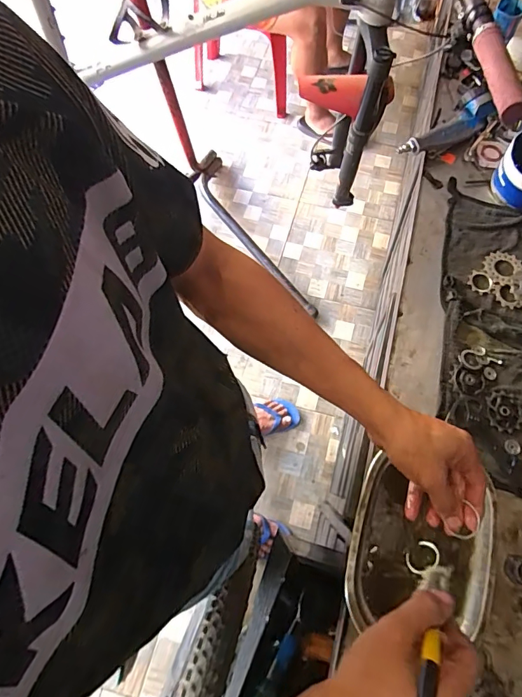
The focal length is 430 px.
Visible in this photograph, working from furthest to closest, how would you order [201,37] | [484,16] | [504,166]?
[201,37] → [504,166] → [484,16]

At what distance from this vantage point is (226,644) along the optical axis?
72.0 centimetres

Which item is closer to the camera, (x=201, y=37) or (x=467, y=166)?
(x=467, y=166)

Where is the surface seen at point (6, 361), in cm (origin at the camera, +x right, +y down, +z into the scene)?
(-10.5, 0.1, 20.1)

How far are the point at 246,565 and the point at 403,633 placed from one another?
50.7 cm

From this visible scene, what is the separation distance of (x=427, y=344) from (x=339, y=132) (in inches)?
28.41

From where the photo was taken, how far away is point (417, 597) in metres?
0.379

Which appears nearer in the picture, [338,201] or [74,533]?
[74,533]

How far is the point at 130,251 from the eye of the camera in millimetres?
289

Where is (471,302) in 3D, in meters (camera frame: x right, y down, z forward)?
(0.311, -0.074, 0.580)

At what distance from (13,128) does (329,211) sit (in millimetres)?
1510

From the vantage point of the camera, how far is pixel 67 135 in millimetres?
222

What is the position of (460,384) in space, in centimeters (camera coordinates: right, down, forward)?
(27.0, 3.9, 54.8)

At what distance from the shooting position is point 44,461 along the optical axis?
23.1 cm

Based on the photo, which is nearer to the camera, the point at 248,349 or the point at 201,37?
the point at 248,349

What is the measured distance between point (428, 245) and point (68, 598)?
57.9cm

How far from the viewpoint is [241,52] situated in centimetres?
183.5

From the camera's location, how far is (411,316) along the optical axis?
1.924ft

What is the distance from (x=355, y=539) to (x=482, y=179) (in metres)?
0.569

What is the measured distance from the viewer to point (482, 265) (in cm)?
58.7

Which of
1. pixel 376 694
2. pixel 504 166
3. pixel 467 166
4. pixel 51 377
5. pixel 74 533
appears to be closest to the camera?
pixel 51 377

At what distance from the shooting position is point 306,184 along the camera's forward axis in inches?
63.80

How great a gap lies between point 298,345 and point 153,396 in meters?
0.172
